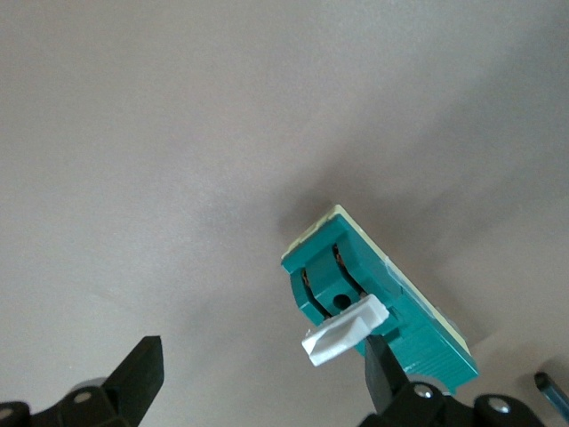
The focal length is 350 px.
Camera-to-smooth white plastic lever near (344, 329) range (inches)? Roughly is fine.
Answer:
6 inches.
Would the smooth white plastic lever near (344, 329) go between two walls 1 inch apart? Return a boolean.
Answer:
True
